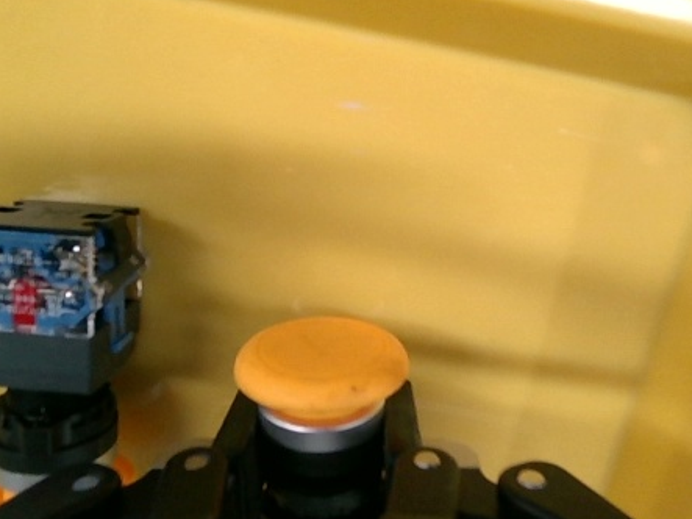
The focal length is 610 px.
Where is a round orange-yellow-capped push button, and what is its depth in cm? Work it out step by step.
Location: (322, 372)
Opposite edges: (233, 372), (408, 372)
Apparent size = 408 − 233 = 175 px
True size ≈ 3.8 cm
Distance from the camera = focal length × true size ÷ apparent size = 610 × 3.8 ÷ 175 = 13.2 cm
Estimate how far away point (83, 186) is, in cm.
15.9
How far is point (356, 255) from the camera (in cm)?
16.2
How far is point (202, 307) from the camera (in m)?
0.166
